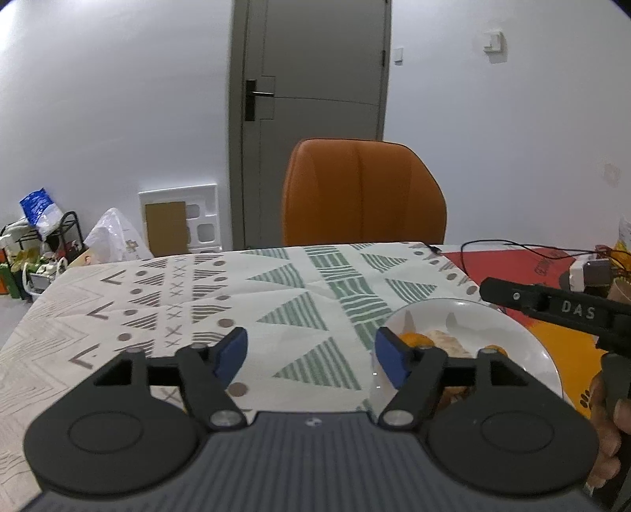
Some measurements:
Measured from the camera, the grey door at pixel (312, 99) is 141.6 cm away.
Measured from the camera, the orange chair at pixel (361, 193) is 75.9 cm away.
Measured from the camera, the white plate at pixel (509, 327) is 27.9 cm away.
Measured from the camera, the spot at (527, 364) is 24.2 cm away.
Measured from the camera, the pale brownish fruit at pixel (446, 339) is 28.4 cm away.
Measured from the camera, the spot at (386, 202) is 77.3 cm away.
